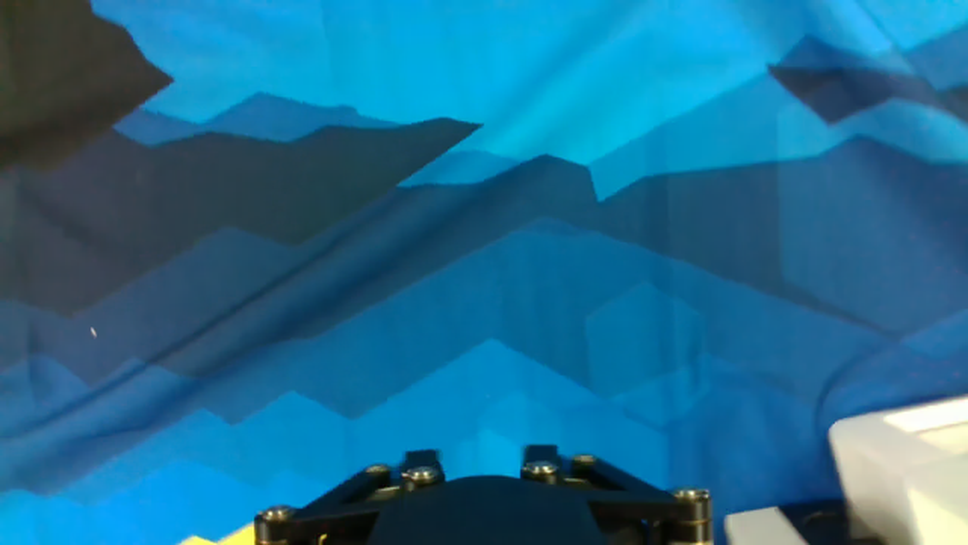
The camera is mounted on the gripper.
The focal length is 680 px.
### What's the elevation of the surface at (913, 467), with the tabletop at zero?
~8.4cm

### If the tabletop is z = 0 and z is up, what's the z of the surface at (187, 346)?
~0.0cm

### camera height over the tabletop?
~43.7cm

